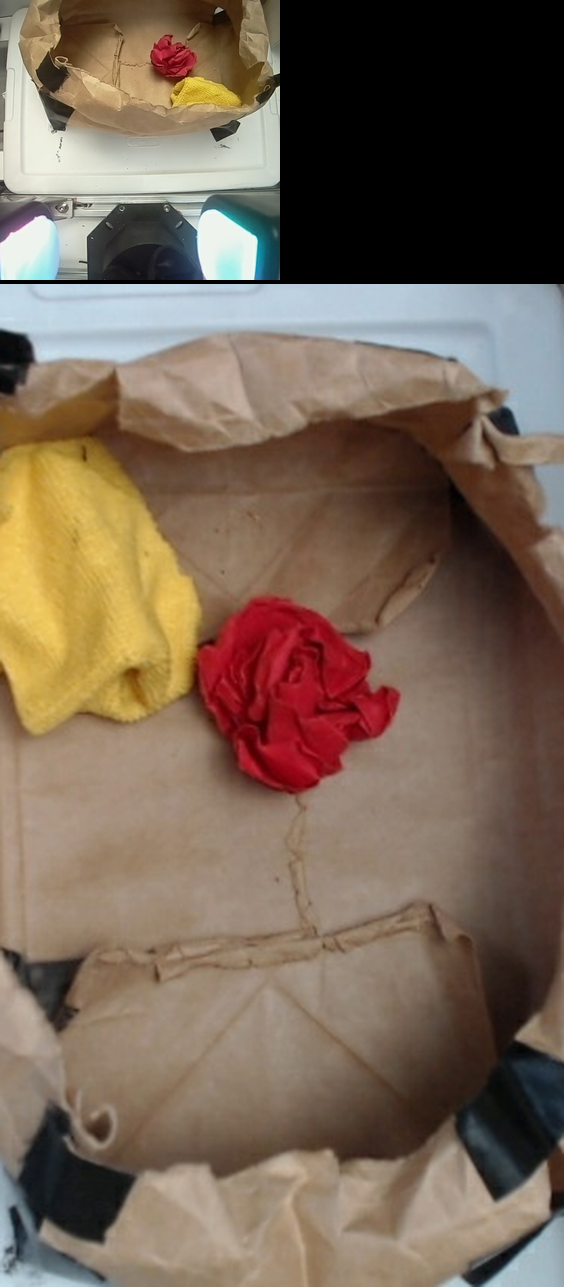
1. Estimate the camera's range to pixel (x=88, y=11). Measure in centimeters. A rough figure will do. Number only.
28
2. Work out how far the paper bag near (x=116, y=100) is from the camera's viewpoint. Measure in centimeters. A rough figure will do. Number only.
16
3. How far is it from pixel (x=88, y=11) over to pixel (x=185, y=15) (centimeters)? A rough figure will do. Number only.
15
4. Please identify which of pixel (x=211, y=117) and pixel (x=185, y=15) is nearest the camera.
pixel (x=211, y=117)
